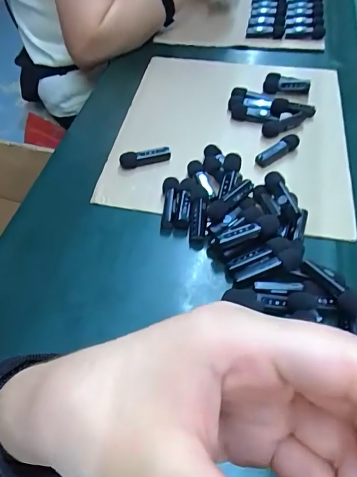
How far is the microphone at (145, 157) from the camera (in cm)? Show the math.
Edge pixels: (119, 163), (170, 151)
Real size parallel to the image plane ≈ 6.5 cm
Size in pixels = √((170 - 119)² + (163 - 151)²) = 52 px
Focal length ≈ 390 px
Depth = focal length · real size / size in pixels = 390 · 6.5 / 52 = 48.8 cm
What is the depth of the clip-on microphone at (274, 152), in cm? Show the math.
Edge pixels: (255, 163), (299, 138)
Real size parallel to the image plane ≈ 6.3 cm
Size in pixels = √((299 - 255)² + (163 - 138)²) = 51 px
Depth = focal length · real size / size in pixels = 390 · 6.3 / 51 = 48.2 cm
